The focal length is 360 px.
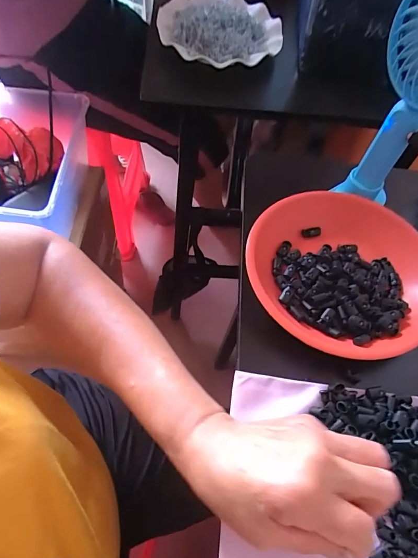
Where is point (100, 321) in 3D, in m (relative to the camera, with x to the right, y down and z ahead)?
(-0.088, 0.036, 0.279)

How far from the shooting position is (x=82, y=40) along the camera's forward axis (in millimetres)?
864

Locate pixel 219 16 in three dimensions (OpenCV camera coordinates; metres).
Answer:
(0.012, -0.376, 0.600)

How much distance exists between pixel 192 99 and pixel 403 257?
347 mm

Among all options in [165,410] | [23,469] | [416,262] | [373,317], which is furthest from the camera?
[416,262]

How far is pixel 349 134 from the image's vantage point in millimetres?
726

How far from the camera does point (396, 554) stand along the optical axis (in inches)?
9.66

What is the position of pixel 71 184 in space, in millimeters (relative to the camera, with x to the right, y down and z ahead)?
(-317, -204, 839)

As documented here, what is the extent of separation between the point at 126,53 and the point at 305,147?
1.571ft

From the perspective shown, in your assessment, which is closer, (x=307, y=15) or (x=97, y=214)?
(x=307, y=15)

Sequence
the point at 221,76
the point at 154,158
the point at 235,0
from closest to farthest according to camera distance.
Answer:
1. the point at 221,76
2. the point at 235,0
3. the point at 154,158

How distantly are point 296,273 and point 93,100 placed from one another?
2.301 ft

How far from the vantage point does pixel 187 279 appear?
96.8cm

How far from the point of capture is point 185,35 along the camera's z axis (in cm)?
57.9

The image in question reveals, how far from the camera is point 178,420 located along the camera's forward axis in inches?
9.27

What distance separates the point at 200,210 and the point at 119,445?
0.502m

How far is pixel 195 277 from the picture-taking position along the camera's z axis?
3.167 feet

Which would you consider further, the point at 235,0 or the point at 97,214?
the point at 97,214

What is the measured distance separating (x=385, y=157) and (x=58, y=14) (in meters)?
0.715

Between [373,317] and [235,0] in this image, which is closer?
[373,317]

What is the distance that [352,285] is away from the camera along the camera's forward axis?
1.207 feet

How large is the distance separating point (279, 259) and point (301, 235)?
5.1cm

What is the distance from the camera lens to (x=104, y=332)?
275 millimetres
